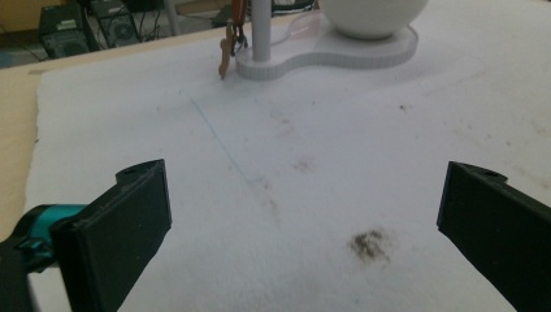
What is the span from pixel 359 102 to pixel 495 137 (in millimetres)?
118

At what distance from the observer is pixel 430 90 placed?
0.960 ft

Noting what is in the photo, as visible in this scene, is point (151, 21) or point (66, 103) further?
point (151, 21)

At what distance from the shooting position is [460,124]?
0.252 metres

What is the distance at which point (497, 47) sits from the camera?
37.3 centimetres

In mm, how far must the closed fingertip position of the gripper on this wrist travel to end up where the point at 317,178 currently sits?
94

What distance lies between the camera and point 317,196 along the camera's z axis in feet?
0.630

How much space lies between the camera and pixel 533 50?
36.7 cm

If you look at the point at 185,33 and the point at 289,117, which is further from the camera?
the point at 185,33

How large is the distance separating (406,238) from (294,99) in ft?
0.536

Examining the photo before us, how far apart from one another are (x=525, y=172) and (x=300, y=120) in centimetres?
17.7

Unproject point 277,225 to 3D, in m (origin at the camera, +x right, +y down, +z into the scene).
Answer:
(0.001, 0.043, 0.176)

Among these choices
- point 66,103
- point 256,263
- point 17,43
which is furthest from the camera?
point 17,43

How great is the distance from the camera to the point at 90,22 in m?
1.445

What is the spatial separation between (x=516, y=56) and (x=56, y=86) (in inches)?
21.29

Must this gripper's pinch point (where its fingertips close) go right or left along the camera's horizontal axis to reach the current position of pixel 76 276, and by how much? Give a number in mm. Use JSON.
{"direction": "left", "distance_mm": 49}

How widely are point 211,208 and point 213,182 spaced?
2.3 centimetres

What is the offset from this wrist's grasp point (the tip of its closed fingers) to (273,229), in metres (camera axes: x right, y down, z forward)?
(-0.011, 0.038, 0.060)

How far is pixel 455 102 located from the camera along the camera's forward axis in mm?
278

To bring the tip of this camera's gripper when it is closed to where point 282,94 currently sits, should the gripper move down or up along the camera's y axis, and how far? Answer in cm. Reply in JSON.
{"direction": "up", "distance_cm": 7.0}

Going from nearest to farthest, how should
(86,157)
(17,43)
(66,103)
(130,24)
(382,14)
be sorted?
(86,157), (66,103), (382,14), (130,24), (17,43)

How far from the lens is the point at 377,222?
0.584 feet

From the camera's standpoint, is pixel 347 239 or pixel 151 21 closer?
pixel 347 239

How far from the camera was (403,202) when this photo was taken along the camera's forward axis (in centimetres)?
19.0

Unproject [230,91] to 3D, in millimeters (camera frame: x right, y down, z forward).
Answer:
(-46, -66, 288)

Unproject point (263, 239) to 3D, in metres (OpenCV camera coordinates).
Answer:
(-0.008, 0.050, 0.169)

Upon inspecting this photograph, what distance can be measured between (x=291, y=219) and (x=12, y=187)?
207 millimetres
